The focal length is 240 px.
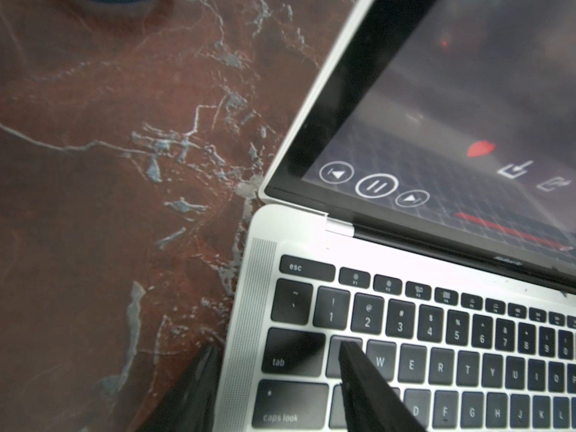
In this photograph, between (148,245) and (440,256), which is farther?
(440,256)

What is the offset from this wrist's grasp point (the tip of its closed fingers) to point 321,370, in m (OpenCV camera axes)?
(0.017, 0.011, 0.007)

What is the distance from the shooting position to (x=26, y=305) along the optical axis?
3.16 inches

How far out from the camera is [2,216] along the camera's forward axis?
0.081 meters

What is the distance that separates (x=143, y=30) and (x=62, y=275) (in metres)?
0.100

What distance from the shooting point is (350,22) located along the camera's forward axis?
0.147 ft

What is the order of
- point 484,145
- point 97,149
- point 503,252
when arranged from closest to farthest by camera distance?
point 484,145 → point 97,149 → point 503,252

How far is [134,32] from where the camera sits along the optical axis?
10.2 cm

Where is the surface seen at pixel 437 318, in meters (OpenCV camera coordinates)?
(0.075, 0.048, 0.125)

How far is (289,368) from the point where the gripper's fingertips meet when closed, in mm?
9

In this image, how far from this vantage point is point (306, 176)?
84mm

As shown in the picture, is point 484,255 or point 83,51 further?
point 484,255

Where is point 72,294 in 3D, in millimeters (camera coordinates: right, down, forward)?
(-79, 27, 85)

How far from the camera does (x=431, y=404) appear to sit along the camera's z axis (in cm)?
11.9

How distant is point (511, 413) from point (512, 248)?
0.298ft

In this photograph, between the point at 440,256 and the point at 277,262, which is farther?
the point at 440,256

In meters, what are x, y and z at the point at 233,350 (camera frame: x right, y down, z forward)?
(-0.021, 0.049, 0.093)

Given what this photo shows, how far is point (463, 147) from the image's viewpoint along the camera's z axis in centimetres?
6.4

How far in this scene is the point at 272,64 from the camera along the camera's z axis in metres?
0.123

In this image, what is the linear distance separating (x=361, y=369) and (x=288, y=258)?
4.4 cm

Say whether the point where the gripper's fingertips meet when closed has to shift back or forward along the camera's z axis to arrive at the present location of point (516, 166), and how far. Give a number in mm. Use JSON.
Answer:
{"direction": "back", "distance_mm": 29}

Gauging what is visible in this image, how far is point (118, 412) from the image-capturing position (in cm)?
8.6

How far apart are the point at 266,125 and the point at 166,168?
1.95 inches

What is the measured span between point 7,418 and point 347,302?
0.126 meters

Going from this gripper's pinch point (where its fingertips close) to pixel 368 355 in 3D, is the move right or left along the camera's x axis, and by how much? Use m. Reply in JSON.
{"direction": "right", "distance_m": 0.040}

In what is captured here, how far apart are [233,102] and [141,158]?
0.154 ft

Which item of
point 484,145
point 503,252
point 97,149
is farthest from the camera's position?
point 503,252
